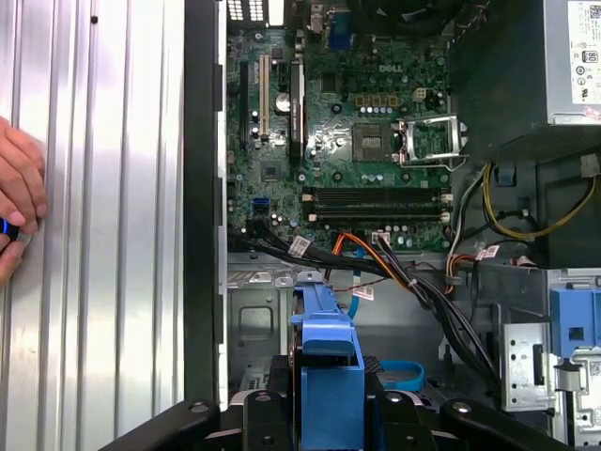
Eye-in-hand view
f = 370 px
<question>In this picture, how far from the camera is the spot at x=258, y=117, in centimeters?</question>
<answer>Maybe 40.1 cm.</answer>
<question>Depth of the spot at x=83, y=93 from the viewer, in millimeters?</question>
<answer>It's about 415 mm away.</answer>
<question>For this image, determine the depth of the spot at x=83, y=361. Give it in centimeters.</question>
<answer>It's about 40.3 cm away.</answer>
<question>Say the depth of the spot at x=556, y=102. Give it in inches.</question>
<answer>About 10.8 in.</answer>
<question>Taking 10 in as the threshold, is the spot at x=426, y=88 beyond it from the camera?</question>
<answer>Yes.</answer>
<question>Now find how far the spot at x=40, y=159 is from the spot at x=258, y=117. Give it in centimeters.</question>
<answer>Straight line: 24.5 cm.</answer>
